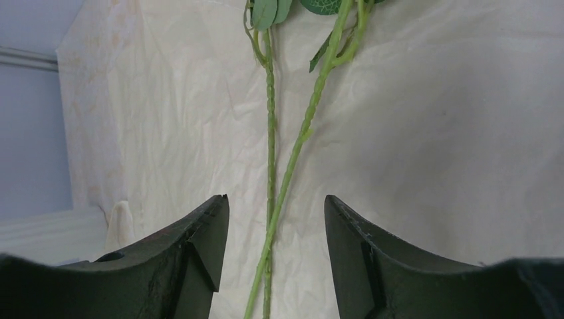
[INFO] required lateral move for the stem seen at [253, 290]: left
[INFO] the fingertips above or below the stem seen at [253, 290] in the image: above
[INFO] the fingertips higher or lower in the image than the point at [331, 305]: higher
